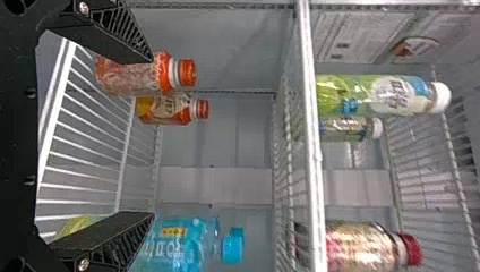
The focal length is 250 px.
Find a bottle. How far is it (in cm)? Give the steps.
Pixel: (152, 78)
Edges: (96, 75), (195, 71)
Apparent size = √((195 - 96)² + (75 - 71)²) = 99 px
True size ≈ 13.1 cm
Distance = focal length · true size / apparent size = 250 · 13.1 / 99 = 33.1 cm
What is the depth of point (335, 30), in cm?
40.4
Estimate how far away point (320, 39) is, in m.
0.426
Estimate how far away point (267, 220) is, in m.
0.566
